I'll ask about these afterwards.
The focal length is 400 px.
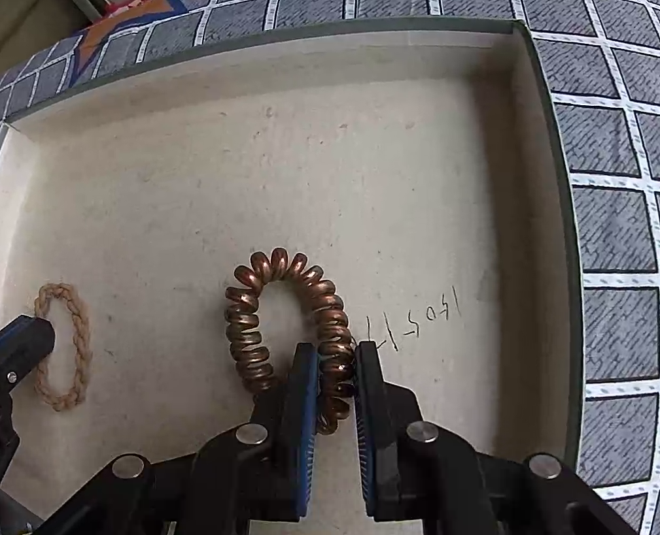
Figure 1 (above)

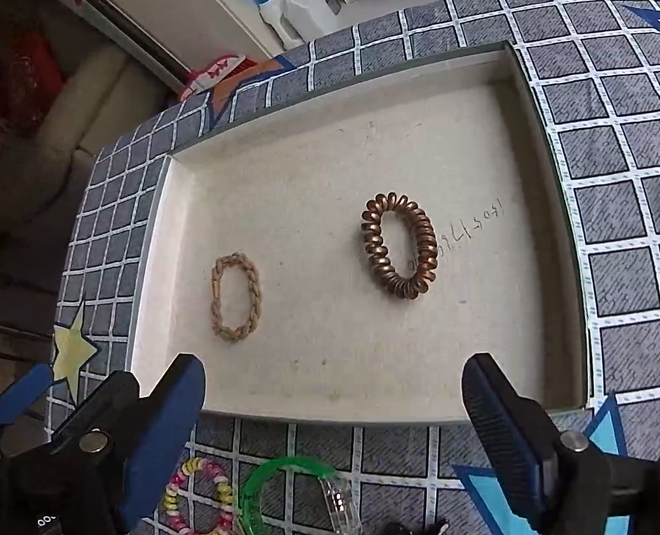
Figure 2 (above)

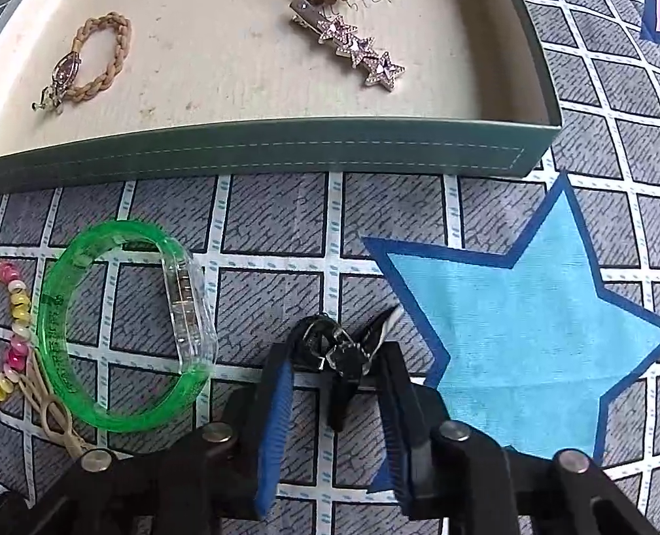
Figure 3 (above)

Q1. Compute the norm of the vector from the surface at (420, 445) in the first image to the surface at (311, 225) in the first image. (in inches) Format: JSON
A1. {"answer_in": 3.8}

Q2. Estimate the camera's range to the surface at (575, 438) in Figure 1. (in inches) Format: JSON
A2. {"answer_in": 3.3}

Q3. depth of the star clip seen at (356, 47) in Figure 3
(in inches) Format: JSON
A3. {"answer_in": 5.8}

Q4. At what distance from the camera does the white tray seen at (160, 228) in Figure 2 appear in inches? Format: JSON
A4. {"answer_in": 12.5}

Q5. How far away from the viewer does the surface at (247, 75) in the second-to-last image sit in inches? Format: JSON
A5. {"answer_in": 14.1}

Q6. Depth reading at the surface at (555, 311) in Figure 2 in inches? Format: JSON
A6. {"answer_in": 7.0}

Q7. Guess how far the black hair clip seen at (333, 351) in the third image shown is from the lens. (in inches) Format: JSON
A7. {"answer_in": 4.8}

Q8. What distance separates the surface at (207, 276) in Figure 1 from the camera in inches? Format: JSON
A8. {"answer_in": 6.0}

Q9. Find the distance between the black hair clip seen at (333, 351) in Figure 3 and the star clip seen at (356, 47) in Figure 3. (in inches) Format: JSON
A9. {"answer_in": 4.7}

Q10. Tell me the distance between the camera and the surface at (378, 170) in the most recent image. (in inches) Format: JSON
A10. {"answer_in": 5.7}

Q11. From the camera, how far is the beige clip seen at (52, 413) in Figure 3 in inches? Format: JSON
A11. {"answer_in": 5.0}

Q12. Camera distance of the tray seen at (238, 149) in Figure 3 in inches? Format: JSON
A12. {"answer_in": 5.1}

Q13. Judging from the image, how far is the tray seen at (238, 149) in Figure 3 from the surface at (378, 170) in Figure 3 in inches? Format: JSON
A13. {"answer_in": 2.0}

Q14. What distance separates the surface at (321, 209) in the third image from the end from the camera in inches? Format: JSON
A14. {"answer_in": 5.9}

